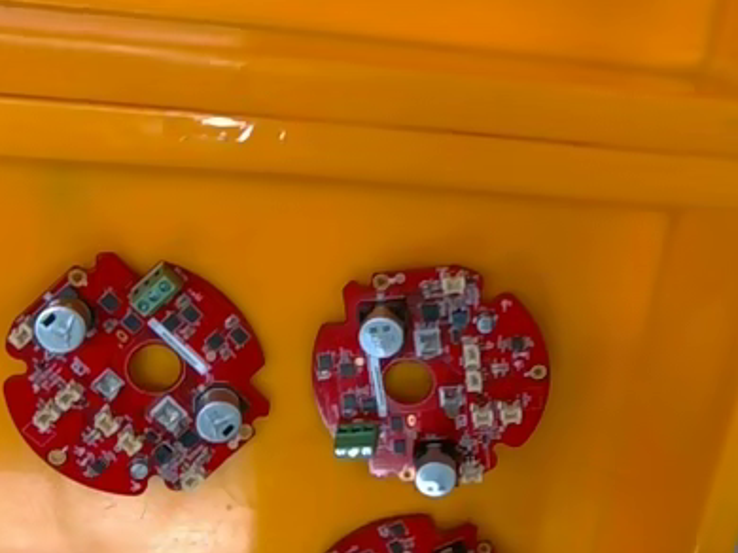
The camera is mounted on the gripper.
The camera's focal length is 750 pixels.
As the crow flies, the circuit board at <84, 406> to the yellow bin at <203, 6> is 147 millimeters.
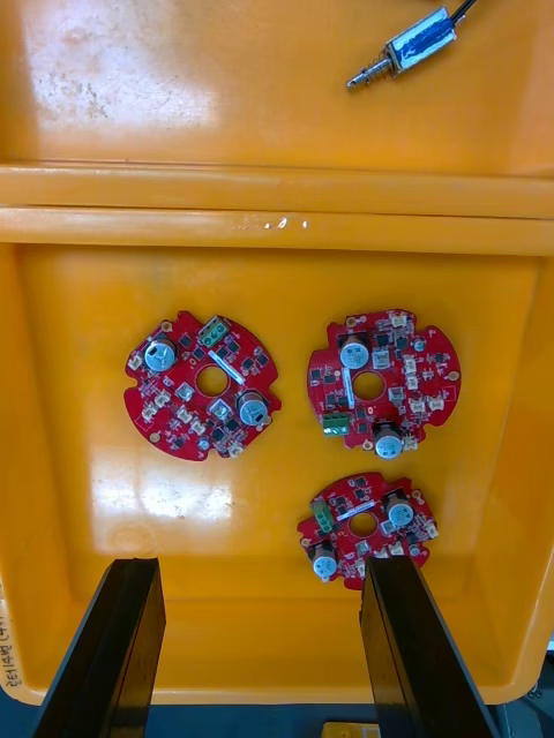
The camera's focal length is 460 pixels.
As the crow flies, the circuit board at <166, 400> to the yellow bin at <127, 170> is 136 millimeters.
